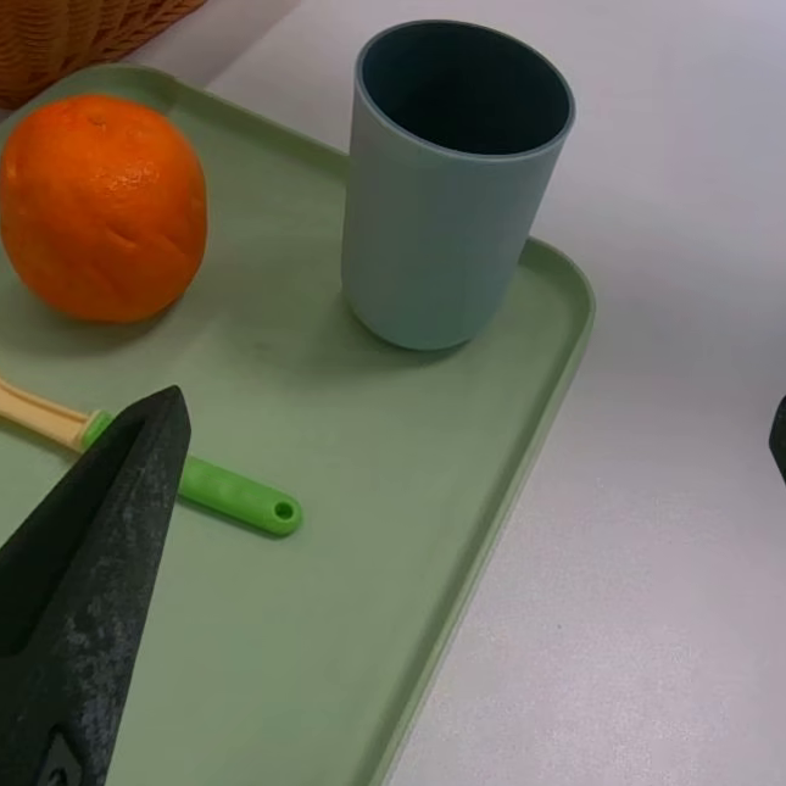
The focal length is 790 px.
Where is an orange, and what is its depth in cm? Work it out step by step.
Pixel: (101, 187)
Endpoints: (101, 95), (101, 321)
Span in pixels = 321 − 95 = 226 px
Real span ≈ 7.6 cm
Distance = focal length × real span / span in pixels = 790 × 7.6 / 226 = 26.6 cm
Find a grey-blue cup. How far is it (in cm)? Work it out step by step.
Pixel: (463, 105)
Endpoints: (348, 178), (543, 194)
Span in pixels = √((543 − 348)² + (194 − 178)²) = 196 px
Real span ≈ 6.5 cm
Distance = focal length × real span / span in pixels = 790 × 6.5 / 196 = 26.2 cm
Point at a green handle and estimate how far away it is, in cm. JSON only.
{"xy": [215, 489], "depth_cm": 26.8}
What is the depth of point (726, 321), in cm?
36.4
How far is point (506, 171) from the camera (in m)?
0.24
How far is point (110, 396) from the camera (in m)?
0.29
